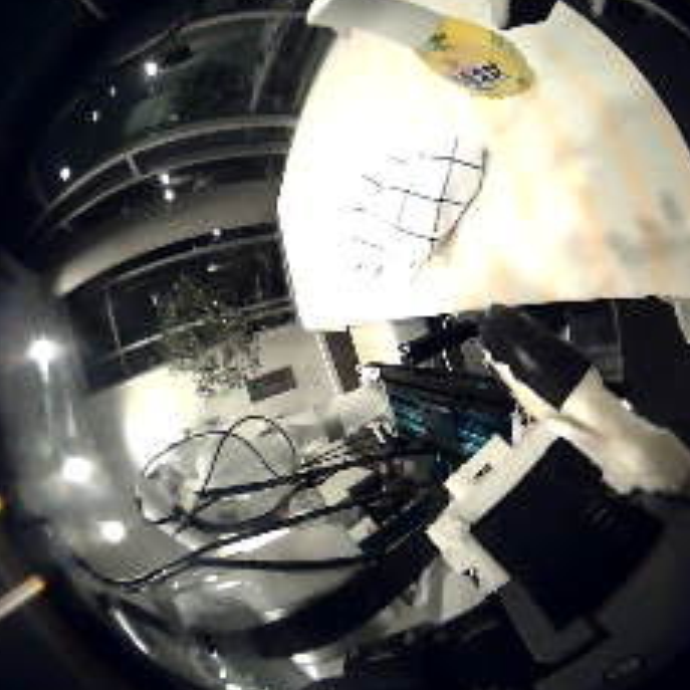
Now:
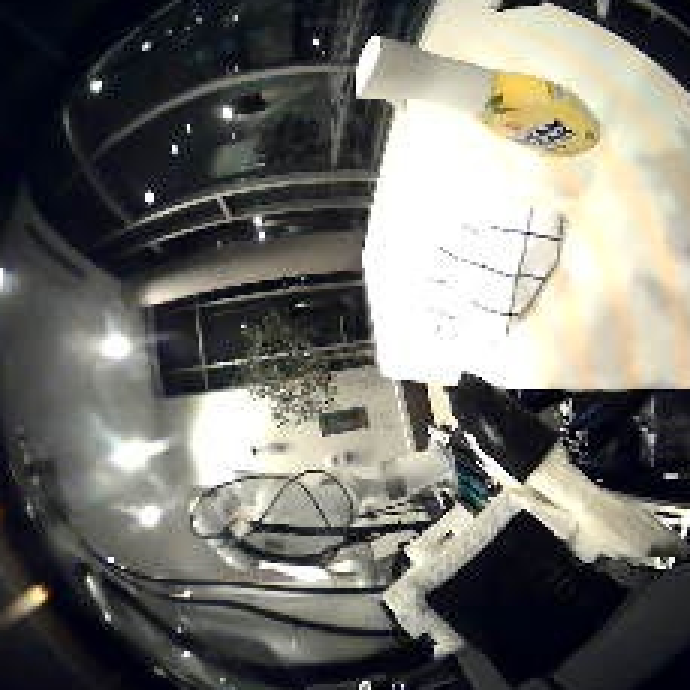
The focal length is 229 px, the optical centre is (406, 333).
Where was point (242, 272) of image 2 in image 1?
[150, 237]
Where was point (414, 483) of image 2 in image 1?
[350, 422]
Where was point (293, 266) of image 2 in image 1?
[203, 224]
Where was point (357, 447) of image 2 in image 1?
[287, 409]
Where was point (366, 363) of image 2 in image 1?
[287, 319]
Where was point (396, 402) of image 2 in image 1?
[321, 354]
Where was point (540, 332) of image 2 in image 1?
[460, 256]
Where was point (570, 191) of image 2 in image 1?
[497, 127]
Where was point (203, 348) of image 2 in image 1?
[117, 330]
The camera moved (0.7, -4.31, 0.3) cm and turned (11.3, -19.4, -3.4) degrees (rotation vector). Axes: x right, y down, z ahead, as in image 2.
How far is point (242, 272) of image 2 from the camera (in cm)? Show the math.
Match in image 1: (150, 237)
Lens distortion: too large to triangulate
Estimated depth: about 246.2 cm
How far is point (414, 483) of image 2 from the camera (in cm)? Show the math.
Match in image 1: (350, 422)
Lens distortion: too large to triangulate
Estimated depth: about 47.3 cm
